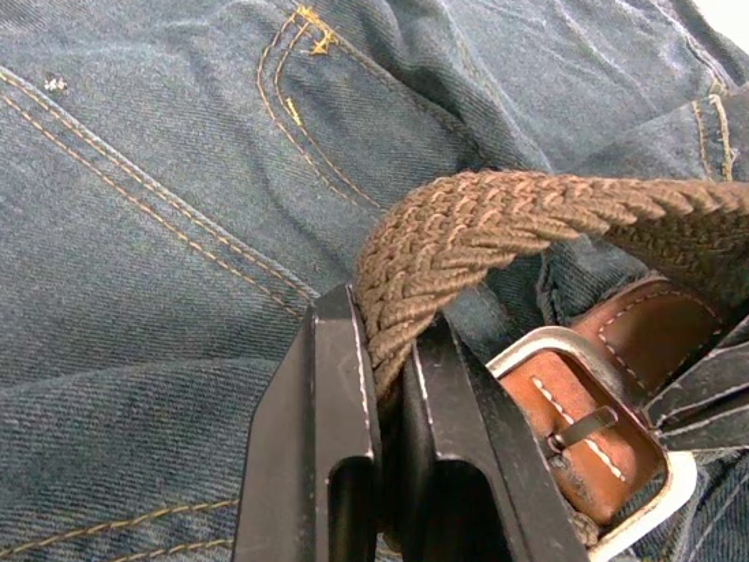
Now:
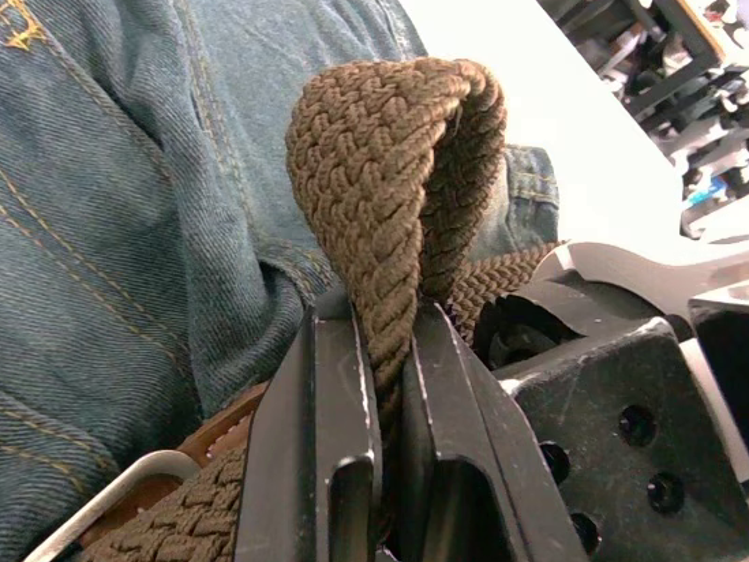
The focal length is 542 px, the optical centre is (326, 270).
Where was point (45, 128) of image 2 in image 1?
[347, 112]
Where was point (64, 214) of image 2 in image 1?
[370, 177]
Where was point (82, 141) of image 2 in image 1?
[376, 116]
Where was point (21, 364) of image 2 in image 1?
hidden
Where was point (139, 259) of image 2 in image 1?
hidden
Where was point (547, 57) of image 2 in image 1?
out of view
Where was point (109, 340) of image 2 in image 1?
hidden
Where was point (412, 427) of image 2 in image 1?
on the gripper
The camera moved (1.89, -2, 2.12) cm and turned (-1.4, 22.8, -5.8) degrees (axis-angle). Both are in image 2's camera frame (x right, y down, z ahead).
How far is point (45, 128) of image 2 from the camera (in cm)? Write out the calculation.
Match in image 1: (347, 112)
Lens distortion: small
Without the rotation = (347, 112) rotated by (1.4, -22.8, 5.8) degrees = (141, 79)
Parallax in x = 141 - 45 = 96 px
Pixels from centre = 141 - 326 = -185 px
Depth = (focal length × move right - pixels from centre × move ahead) / parallax = (542 × 1.89 - (-185) × 2.12) / 96 = (1024.38 - (-392.2)) / 96 = 1416.58 / 96 = 14.8 cm
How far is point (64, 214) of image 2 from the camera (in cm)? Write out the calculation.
Match in image 1: (370, 177)
Lens distortion: small
Without the rotation = (370, 177) rotated by (1.4, -22.8, 5.8) degrees = (159, 152)
Parallax in x = 159 - 64 = 95 px
Pixels from centre = 159 - 326 = -167 px
Depth = (focal length × move right - pixels from centre × move ahead) / parallax = (542 × 1.89 - (-167) × 2.12) / 95 = (1024.38 - (-354.04)) / 95 = 1378.42 / 95 = 14.5 cm
